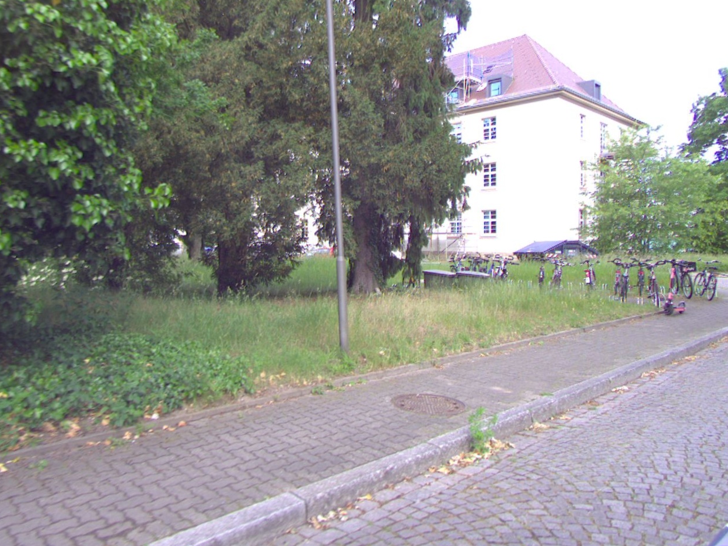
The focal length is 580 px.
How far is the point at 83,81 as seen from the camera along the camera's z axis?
4074mm

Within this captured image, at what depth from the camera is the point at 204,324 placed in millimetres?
7189

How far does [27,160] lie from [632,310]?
12711 millimetres

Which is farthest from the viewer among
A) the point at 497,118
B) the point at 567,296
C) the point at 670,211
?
the point at 497,118

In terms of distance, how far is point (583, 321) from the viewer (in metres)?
11.4

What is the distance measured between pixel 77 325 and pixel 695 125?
55251 mm

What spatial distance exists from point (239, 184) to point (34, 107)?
586 centimetres

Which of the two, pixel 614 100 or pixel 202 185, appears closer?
pixel 202 185

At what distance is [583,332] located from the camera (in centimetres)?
1062

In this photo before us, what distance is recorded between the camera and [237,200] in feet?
35.5

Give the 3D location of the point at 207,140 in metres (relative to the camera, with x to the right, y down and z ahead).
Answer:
(-2.59, -2.11, 9.20)

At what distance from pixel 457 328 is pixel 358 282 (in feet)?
20.1

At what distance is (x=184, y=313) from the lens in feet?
25.4

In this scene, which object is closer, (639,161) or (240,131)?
(240,131)

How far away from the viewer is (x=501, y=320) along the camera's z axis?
10.3 metres

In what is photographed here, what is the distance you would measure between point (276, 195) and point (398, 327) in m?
3.09

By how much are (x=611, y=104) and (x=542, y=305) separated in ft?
135

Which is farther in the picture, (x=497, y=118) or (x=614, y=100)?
(x=614, y=100)

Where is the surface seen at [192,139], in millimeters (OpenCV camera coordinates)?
(-2817, -2116, 9164)

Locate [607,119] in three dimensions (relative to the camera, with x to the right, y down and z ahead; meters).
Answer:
(19.00, -11.74, 48.57)

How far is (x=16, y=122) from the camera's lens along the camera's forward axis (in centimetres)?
388

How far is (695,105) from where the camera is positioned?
53.6m

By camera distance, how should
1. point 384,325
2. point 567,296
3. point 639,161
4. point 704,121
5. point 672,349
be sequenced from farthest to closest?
1. point 704,121
2. point 639,161
3. point 567,296
4. point 672,349
5. point 384,325
